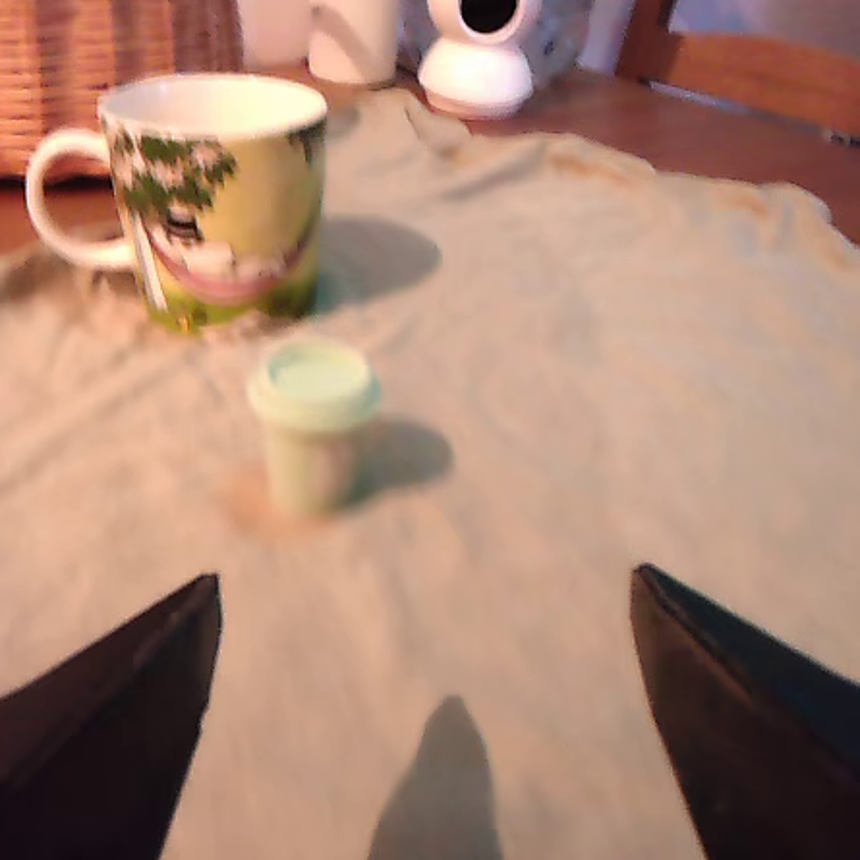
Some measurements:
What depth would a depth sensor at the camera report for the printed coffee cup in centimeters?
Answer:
about 29.6 centimetres
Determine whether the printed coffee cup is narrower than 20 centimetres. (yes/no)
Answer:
yes
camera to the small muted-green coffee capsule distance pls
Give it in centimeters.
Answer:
about 22.2 centimetres
